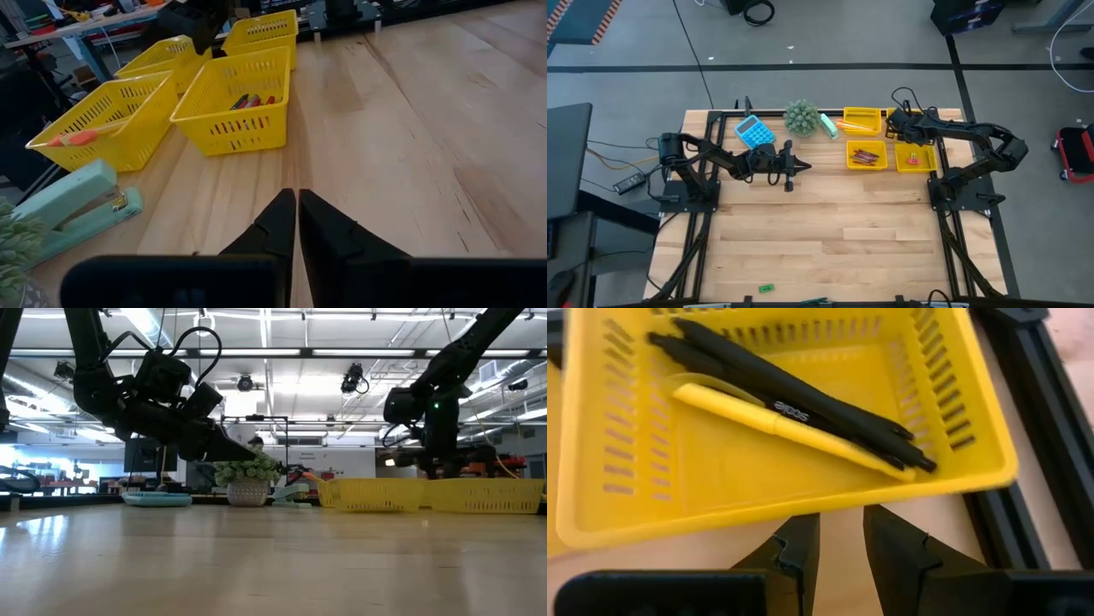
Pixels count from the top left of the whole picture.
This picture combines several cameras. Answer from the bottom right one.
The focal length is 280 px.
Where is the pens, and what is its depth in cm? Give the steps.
Location: (795, 398)
Opposite edges: (675, 323), (936, 465)
Size in the image = sqrt((936 - 675)**2 + (465 - 323)**2) = 297 px
Actual size ~ 14.3 cm
Depth = focal length * actual size / size in the image = 280 * 14.3 / 297 = 13.5 cm
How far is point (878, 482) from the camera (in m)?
0.153
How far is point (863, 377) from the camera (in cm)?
16.6
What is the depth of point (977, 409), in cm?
11.0
